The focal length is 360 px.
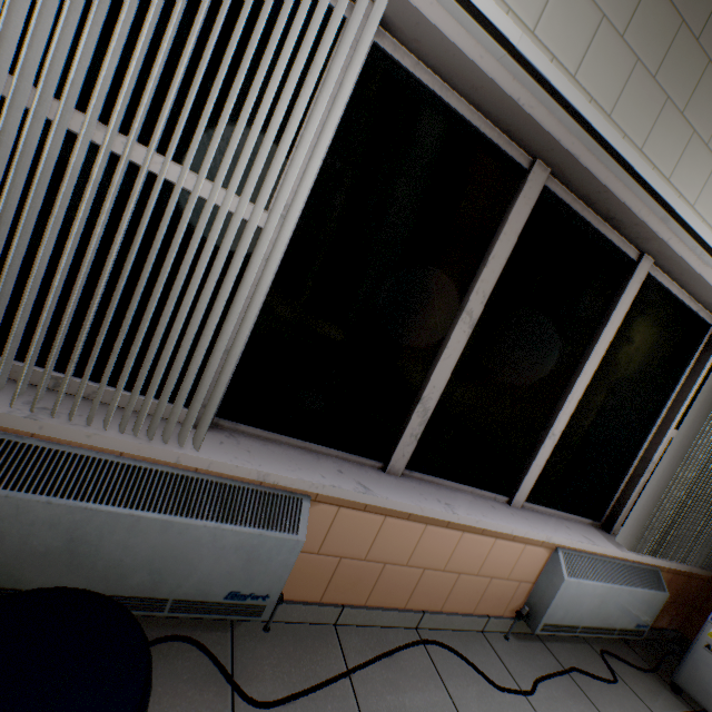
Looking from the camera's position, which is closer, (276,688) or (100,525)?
(100,525)

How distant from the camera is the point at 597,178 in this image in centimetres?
156

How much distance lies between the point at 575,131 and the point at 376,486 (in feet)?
5.53

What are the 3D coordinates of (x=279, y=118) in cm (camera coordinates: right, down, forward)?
(-21, -67, 100)

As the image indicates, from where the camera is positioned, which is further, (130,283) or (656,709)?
(656,709)

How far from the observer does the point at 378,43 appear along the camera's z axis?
1.30 meters

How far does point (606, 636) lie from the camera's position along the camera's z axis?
2383 mm

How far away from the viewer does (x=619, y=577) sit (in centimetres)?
231

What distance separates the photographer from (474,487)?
2061 millimetres

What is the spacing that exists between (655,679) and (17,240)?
4.10 metres

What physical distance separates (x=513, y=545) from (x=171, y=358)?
205cm

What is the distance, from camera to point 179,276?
1030 mm

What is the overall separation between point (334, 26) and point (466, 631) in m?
2.82

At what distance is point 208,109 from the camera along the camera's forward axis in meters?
0.94

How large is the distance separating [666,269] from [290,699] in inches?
110

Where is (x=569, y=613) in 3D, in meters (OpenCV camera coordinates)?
(1.29, 1.56, 2.15)

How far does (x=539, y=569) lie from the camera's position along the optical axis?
2180 mm

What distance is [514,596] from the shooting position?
2170 mm

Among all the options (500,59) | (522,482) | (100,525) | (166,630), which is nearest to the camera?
(100,525)

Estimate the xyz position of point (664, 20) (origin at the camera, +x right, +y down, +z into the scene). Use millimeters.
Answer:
(1288, -1399, 1485)

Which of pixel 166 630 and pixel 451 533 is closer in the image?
pixel 166 630

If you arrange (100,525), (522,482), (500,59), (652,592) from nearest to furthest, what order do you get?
(100,525) → (500,59) → (522,482) → (652,592)

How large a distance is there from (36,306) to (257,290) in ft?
2.34
